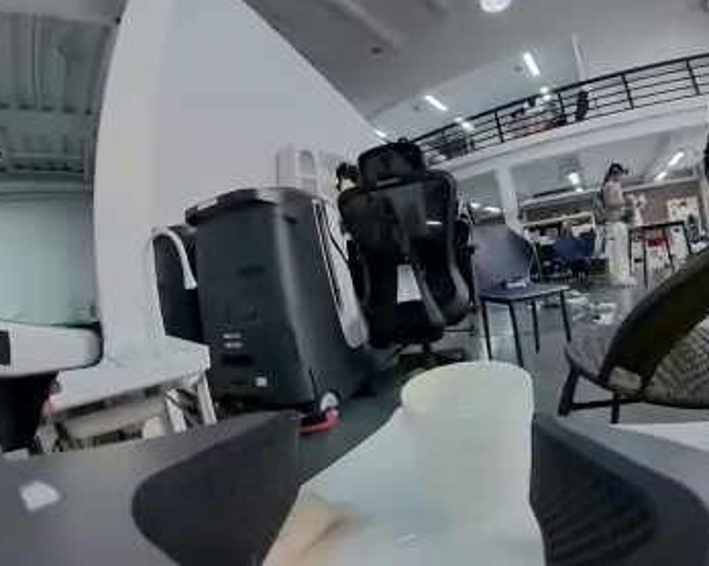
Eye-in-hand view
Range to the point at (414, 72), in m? 6.100m
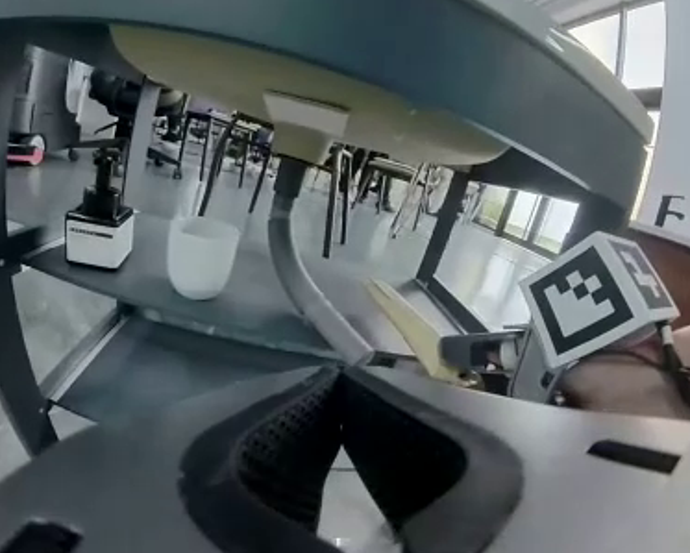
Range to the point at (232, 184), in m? 1.744m
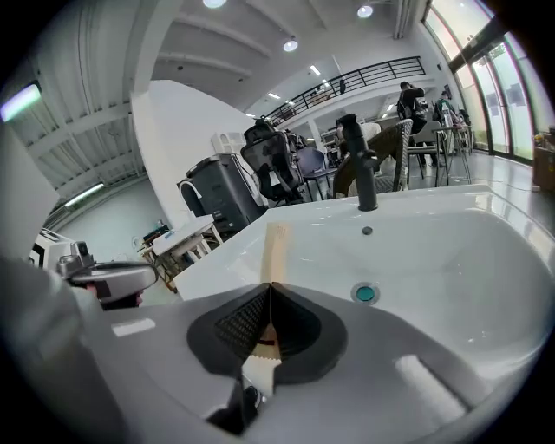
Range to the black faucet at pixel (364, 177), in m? 0.239m
